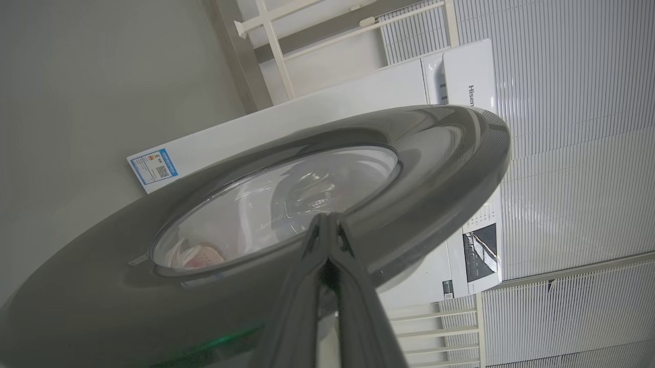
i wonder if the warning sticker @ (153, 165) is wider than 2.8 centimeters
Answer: yes
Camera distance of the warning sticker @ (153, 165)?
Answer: 22.4 inches
